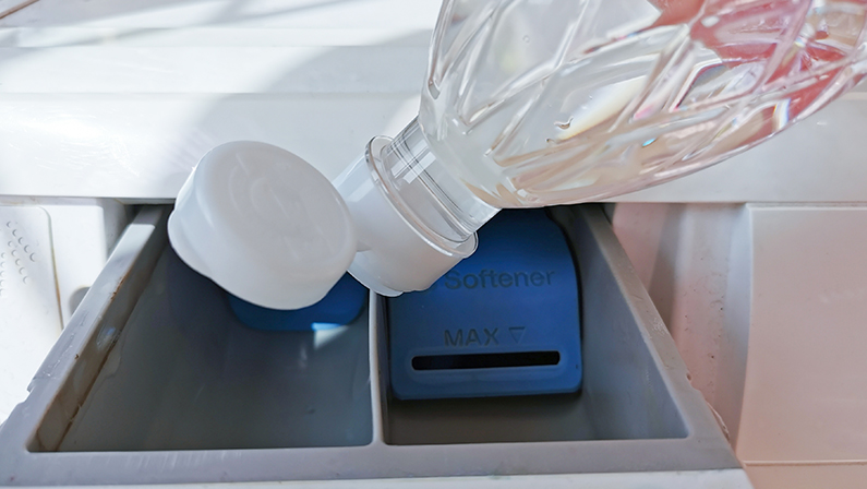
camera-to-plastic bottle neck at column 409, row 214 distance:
23.5 centimetres
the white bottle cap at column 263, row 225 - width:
4.1 centimetres
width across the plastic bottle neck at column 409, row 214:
3.8 centimetres
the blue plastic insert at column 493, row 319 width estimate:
5.2 centimetres
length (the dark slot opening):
5.0 centimetres
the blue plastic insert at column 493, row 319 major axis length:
7.4 centimetres
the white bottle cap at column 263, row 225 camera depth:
21.1 centimetres
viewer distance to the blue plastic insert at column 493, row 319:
31.5 centimetres
